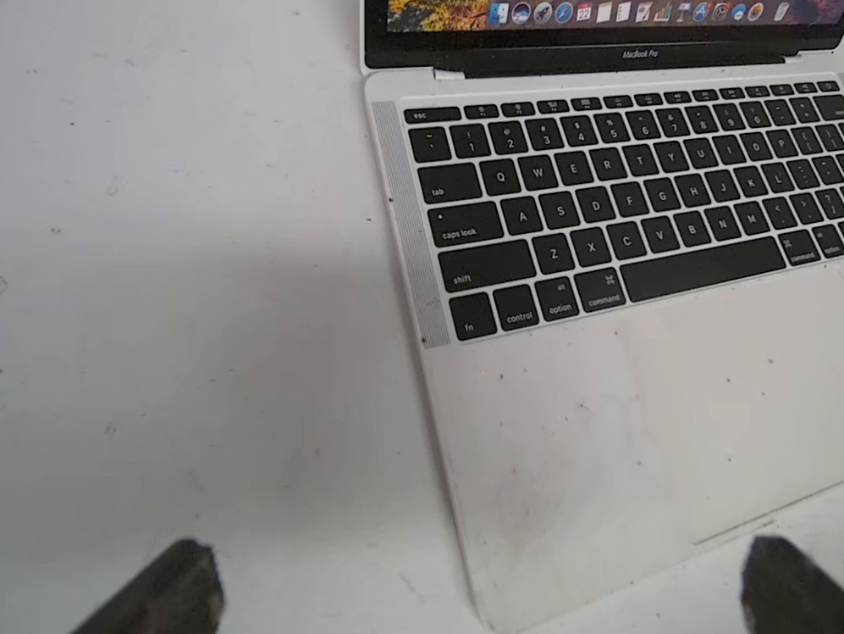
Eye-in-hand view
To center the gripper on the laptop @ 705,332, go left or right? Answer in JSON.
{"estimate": "right"}
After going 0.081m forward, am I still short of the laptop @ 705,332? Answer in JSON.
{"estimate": true}
